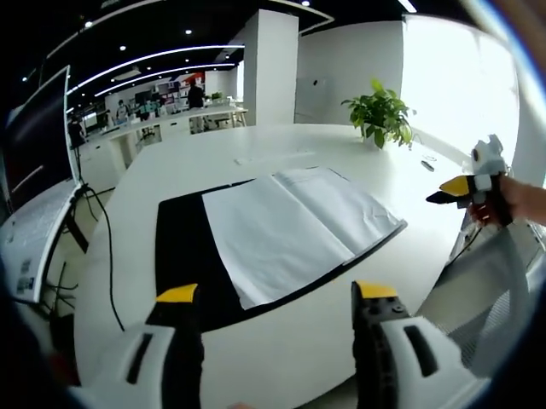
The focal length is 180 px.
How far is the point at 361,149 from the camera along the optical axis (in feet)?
2.569

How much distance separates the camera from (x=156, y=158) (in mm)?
639

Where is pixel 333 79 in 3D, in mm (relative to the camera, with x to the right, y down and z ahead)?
(1031, -2230, 2526)

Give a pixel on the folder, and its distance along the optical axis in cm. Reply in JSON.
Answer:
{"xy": [183, 247], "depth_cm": 26.9}

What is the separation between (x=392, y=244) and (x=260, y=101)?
2.879 meters

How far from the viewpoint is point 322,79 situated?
270.3 cm

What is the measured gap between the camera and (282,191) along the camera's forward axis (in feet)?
1.322

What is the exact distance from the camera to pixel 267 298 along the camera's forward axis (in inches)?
8.14

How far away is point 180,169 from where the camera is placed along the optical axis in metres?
0.527

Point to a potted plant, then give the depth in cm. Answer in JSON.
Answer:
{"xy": [381, 115], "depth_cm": 67.9}

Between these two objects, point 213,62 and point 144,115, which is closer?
point 144,115

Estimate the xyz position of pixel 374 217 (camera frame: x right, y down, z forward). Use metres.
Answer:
(0.202, 0.027, 0.329)

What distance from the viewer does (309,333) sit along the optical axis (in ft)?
0.558

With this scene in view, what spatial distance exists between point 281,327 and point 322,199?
0.273 m

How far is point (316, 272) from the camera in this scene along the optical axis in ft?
0.780

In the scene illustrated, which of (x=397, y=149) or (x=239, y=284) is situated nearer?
(x=239, y=284)

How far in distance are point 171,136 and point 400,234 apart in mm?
2449

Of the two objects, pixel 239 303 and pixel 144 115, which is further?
pixel 144 115

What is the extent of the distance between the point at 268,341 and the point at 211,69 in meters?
7.255
